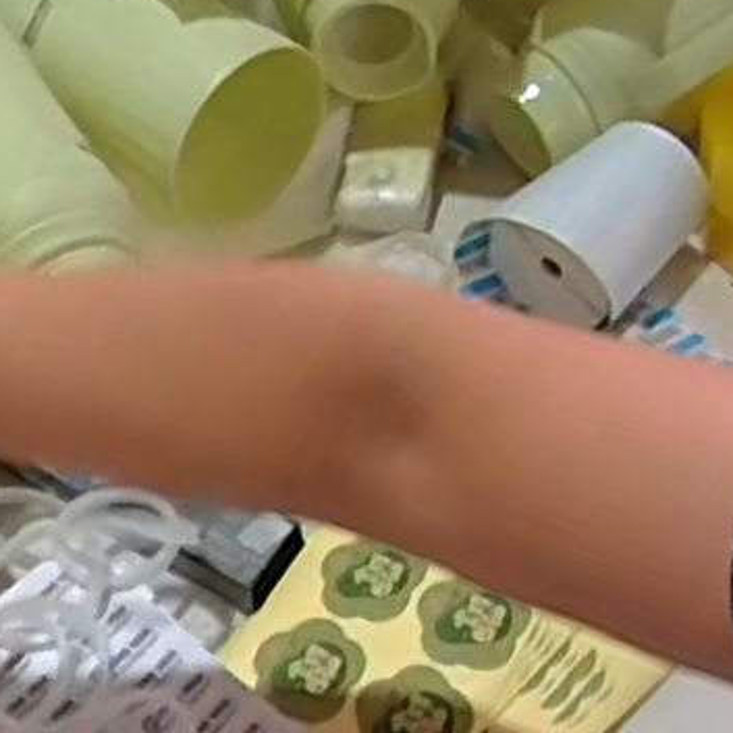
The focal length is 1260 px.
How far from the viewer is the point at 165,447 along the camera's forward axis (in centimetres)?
41.6

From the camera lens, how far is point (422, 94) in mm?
820

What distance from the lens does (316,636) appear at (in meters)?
0.627

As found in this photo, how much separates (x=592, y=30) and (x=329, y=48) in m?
0.168

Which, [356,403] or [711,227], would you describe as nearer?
[356,403]

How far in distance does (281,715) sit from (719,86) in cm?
46.1

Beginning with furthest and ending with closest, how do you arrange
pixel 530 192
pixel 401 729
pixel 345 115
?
pixel 345 115 > pixel 530 192 > pixel 401 729

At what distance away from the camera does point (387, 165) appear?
82.9 centimetres

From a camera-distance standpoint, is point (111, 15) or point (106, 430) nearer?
point (106, 430)

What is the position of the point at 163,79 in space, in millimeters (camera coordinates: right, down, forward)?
(-124, -174, 752)

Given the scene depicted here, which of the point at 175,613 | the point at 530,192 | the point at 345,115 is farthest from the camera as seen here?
the point at 345,115

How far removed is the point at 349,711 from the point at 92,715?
0.117 meters

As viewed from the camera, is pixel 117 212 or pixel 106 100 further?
pixel 106 100

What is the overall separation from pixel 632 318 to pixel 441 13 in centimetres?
24.2

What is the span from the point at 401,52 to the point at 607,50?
13.2 centimetres

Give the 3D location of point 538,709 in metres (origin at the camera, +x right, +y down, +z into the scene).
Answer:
(0.079, 0.156, 0.588)

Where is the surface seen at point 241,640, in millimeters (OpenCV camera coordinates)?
(-62, 137, 640)

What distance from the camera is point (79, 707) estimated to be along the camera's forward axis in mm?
587

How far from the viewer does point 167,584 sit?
2.197ft

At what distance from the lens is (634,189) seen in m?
0.752

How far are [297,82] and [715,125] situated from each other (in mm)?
271

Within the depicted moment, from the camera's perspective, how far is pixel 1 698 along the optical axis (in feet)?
1.959

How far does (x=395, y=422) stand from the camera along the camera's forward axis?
15.52 inches
